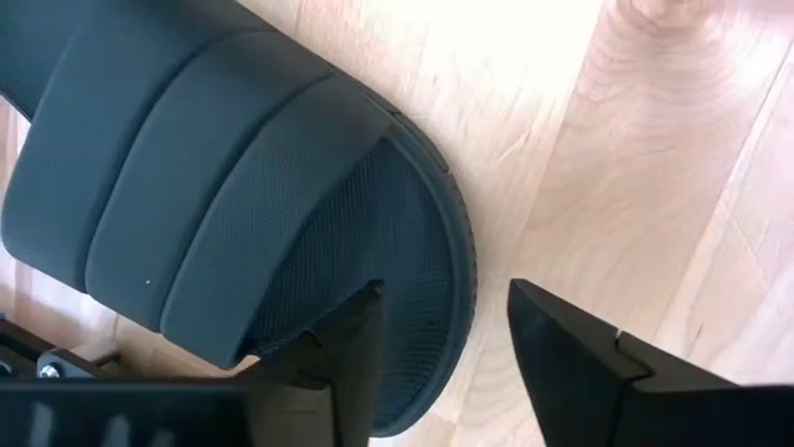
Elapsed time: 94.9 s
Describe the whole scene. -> A dark open-toed sandal with a wide, banded upper rests on a pale wood-grain surface. Two gripper fingers reach in from the bottom of the view, one of them overlapping the sandal. The right side of the surface is mostly bare and brightly lit.
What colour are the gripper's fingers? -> Black
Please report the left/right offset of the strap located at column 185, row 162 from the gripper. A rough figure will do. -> left by 6 centimetres
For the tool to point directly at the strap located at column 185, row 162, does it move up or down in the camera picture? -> up
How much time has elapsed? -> The elapsed time is 94.9 seconds.
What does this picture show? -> A dark slide sandal lies on a light wooden surface, with the black fingers of a gripper in front of it.
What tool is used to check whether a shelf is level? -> A spirit level
